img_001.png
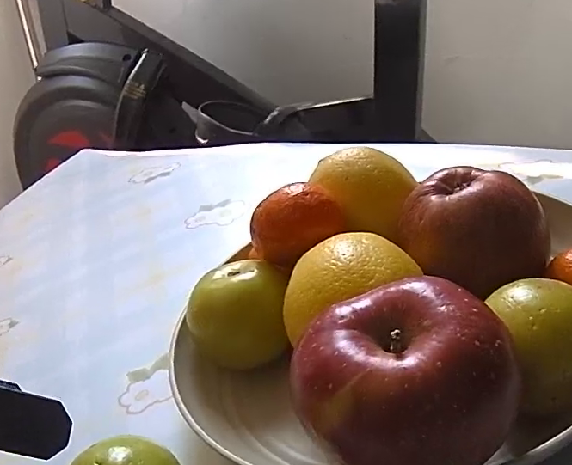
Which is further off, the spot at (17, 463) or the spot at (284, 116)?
The spot at (284, 116)
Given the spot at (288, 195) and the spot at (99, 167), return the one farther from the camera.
The spot at (99, 167)
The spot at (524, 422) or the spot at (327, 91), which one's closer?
The spot at (524, 422)
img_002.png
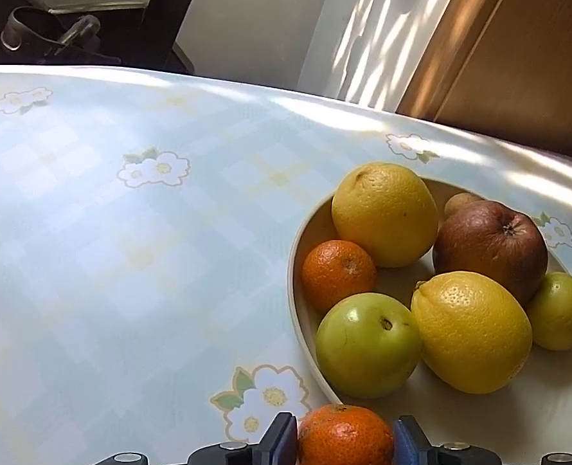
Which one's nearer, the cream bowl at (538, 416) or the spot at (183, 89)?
The cream bowl at (538, 416)
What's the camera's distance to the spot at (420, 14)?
Around 498 millimeters
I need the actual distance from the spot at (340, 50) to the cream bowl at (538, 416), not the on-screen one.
Around 715 millimeters
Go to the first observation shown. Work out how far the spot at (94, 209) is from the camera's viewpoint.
Around 520 millimeters
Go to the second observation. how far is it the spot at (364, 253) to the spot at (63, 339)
Around 154 millimeters
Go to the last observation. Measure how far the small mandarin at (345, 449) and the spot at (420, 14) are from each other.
Around 501 millimeters
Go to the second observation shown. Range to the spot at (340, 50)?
Around 802 millimeters
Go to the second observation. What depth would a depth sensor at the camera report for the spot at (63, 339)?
Around 210 millimeters
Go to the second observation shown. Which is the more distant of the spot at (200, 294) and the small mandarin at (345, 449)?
The spot at (200, 294)
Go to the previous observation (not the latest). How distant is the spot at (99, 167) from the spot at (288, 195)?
Around 403 millimeters
